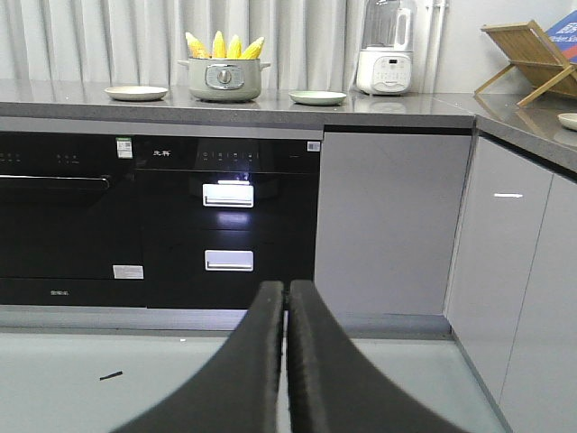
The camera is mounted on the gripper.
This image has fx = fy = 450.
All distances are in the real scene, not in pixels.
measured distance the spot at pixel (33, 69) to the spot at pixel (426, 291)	1.83 metres
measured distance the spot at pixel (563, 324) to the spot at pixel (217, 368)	1.02 metres
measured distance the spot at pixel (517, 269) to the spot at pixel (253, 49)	1.01 metres
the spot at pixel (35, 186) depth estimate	1.41 metres
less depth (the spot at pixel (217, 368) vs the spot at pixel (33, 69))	The spot at pixel (217, 368)
